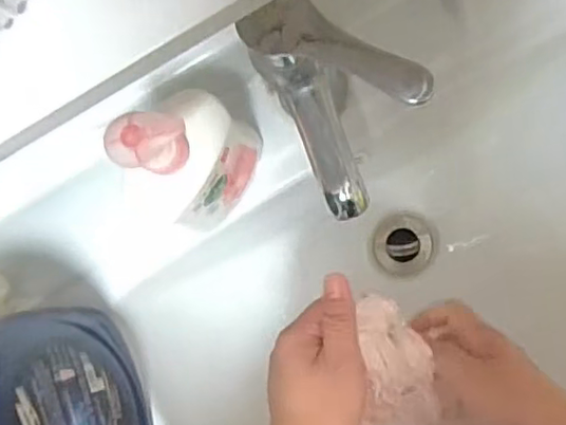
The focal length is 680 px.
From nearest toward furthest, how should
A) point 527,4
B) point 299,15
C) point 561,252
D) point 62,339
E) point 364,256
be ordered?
1. point 299,15
2. point 62,339
3. point 527,4
4. point 561,252
5. point 364,256

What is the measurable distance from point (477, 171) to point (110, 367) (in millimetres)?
349

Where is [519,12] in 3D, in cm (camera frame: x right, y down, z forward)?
(19.2, -16.3, 53.4)

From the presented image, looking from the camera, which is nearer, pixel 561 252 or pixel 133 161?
pixel 133 161

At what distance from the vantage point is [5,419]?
38.7 centimetres

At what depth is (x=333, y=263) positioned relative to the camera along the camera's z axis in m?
0.682

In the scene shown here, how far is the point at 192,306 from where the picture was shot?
0.617m

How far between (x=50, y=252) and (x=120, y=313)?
0.249 feet

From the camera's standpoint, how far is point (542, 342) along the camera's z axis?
613 mm

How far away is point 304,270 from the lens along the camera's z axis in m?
0.671

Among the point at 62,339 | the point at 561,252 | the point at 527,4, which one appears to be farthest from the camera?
the point at 561,252

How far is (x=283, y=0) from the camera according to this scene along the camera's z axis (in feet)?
1.205

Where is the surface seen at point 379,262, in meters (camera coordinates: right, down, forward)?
(0.099, 0.051, 0.684)

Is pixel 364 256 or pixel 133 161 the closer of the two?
pixel 133 161

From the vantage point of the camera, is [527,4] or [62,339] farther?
[527,4]

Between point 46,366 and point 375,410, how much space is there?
216mm

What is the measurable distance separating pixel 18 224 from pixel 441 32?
374 mm

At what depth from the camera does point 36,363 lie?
0.439 meters

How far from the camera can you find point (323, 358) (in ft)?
1.390

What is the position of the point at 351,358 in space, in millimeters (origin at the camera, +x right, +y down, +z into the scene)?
(43, 92, 425)

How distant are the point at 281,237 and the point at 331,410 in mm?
269

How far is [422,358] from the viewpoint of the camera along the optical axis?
0.448 metres
